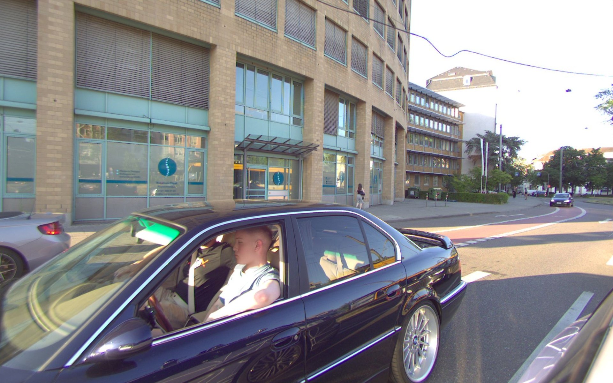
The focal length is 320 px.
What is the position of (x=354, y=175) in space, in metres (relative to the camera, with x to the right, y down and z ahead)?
(3.50, -0.81, 21.16)

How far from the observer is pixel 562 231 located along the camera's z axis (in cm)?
1205

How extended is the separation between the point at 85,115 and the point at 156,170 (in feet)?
9.43

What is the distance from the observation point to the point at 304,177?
1696 cm

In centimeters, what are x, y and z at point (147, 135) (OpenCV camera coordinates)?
(-575, -187, 1180)

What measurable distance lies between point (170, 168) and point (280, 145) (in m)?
5.49

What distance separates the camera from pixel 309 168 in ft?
54.7

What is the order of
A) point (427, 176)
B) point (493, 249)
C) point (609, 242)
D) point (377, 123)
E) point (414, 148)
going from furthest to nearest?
point (427, 176) > point (414, 148) > point (377, 123) > point (609, 242) > point (493, 249)

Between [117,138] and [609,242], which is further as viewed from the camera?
[117,138]

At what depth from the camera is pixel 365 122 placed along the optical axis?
20.8 metres

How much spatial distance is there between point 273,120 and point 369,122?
26.3ft

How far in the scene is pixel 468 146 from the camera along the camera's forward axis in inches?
2412

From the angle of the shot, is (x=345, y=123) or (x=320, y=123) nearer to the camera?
(x=320, y=123)

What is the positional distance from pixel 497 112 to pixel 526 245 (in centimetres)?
6087

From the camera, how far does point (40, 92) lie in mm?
9541

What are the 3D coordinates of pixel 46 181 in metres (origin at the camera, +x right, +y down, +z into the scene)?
(-7.81, -0.18, 9.66)

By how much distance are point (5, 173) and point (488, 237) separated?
15.3 metres

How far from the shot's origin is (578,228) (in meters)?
13.4

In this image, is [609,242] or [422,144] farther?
[422,144]

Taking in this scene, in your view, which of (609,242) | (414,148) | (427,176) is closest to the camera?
(609,242)

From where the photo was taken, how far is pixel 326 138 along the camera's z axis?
18.5 m

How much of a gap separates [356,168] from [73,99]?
15.5 meters

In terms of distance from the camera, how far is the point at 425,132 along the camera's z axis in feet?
165
